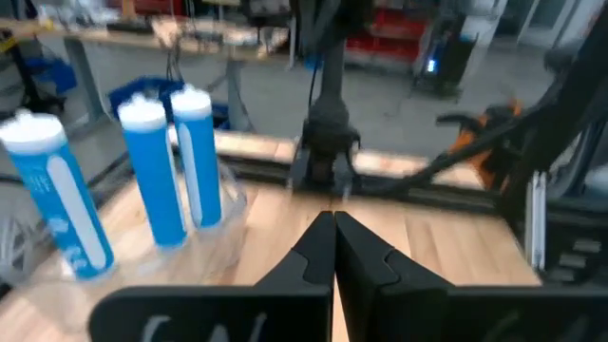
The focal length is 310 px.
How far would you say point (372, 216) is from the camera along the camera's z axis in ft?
1.860

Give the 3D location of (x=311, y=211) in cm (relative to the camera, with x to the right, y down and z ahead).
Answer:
(0.9, 6.9, 56.5)

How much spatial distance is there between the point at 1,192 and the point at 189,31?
4.629 ft

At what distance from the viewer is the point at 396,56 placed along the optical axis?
4.107 meters

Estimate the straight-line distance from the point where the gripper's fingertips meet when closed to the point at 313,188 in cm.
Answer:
48.7

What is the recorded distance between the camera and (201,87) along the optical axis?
3.230 metres

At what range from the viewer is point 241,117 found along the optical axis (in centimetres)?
226.9

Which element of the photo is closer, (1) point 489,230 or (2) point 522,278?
(2) point 522,278

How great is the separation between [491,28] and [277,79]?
2650 millimetres

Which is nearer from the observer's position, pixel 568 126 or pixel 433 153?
pixel 568 126

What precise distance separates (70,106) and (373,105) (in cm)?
291.7

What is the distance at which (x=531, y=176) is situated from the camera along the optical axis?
53.3 centimetres

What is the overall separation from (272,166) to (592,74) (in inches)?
21.28

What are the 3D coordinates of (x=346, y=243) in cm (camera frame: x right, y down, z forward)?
(1.1, 1.8, 8.1)

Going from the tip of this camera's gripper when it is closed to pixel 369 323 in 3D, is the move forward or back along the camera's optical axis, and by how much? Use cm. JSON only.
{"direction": "back", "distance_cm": 4.4}

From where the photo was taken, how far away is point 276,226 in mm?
525

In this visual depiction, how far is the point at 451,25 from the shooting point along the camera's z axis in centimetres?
363.7

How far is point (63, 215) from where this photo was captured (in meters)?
0.329

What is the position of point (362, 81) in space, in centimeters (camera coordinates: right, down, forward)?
(74.6, -123.6, 409.8)

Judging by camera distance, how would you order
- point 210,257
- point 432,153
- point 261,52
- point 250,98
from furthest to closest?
point 250,98 → point 432,153 → point 261,52 → point 210,257

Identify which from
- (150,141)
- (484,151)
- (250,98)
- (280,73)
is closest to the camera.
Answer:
(150,141)

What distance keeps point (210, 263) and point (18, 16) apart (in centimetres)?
239.3

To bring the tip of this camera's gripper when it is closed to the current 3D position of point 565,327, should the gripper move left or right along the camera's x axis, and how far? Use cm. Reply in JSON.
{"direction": "right", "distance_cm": 2.1}

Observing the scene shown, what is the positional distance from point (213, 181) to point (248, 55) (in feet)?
4.794

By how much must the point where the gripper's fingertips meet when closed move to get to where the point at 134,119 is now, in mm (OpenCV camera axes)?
(-200, -79, 228)

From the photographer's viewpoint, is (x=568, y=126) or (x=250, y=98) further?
(x=250, y=98)

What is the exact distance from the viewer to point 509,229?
567 mm
